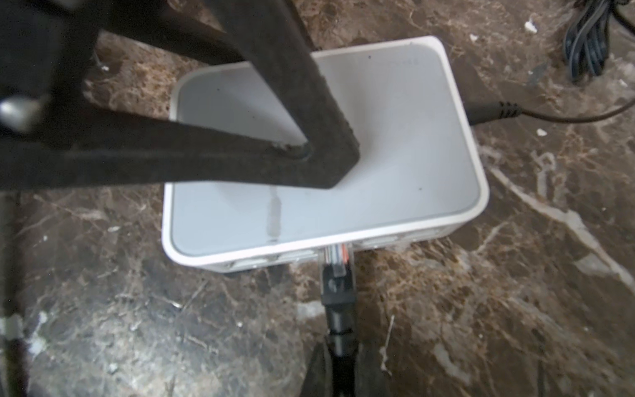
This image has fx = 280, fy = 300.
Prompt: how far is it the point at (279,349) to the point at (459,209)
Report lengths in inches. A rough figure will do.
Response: 3in

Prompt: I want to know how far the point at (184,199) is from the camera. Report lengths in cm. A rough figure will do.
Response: 10cm

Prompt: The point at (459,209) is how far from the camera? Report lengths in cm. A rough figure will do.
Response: 8cm

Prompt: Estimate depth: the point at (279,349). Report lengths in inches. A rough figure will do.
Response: 4in

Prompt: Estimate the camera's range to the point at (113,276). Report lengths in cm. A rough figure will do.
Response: 11cm

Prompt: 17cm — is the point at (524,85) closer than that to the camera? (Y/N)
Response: Y

